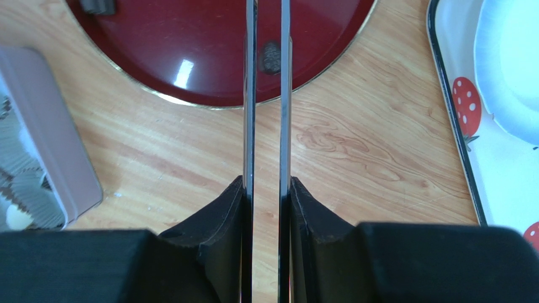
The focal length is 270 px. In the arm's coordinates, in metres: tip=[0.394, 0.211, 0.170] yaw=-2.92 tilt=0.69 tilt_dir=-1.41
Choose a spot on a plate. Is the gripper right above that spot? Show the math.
Plate: pixel (190, 38)
Spot straight below the gripper: (260, 140)
Gap right in the picture ≈ -0.068 m
Gap up in the picture ≈ 0.106 m
Picture right, in the arm's axes = (cos(yaw), sin(yaw)) = (cos(-2.92), sin(-2.92)) = (-0.976, -0.220)
Picture up, in the arm's axes = (-sin(yaw), cos(yaw)) = (0.220, -0.976)
Move = gap right * picture right + gap up * picture up = -0.068 * (-0.976, -0.220) + 0.106 * (0.220, -0.976) = (0.090, -0.088) m
Target = tip + move = (0.394, 0.211) + (0.090, -0.088) = (0.484, 0.123) m
Length of the move = sqrt(0.090^2 + (-0.088)^2) = 0.126 m
Lined up (within 0.02 m)? 0.126 >= 0.02, so no
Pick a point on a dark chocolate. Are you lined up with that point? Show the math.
Dark chocolate: pixel (272, 57)
Spot straight below the gripper: (260, 140)
Gap right in the picture ≈ 0.012 m
Gap up in the picture ≈ 0.084 m
Picture right, in the arm's axes = (cos(yaw), sin(yaw)) = (cos(-2.92), sin(-2.92)) = (-0.976, -0.220)
Picture up, in the arm's axes = (-sin(yaw), cos(yaw)) = (0.220, -0.976)
Move = gap right * picture right + gap up * picture up = 0.012 * (-0.976, -0.220) + 0.084 * (0.220, -0.976) = (0.007, -0.085) m
Target = tip + move = (0.394, 0.211) + (0.007, -0.085) = (0.401, 0.126) m
Length of the move = sqrt(0.007^2 + (-0.085)^2) = 0.085 m
Lined up (within 0.02 m)? 0.085 >= 0.02, so no
